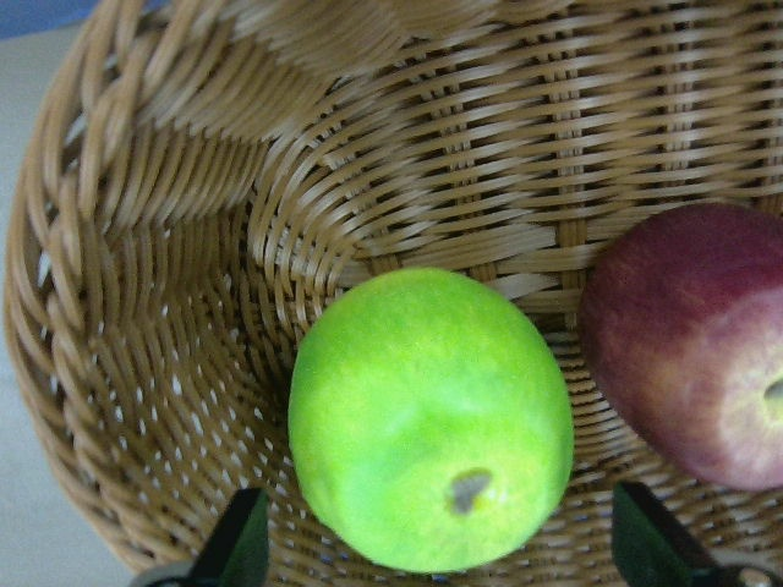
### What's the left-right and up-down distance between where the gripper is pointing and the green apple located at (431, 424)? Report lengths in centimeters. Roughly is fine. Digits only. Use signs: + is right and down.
[0, -3]

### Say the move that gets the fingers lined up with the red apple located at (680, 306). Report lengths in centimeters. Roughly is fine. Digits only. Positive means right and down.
[6, -6]

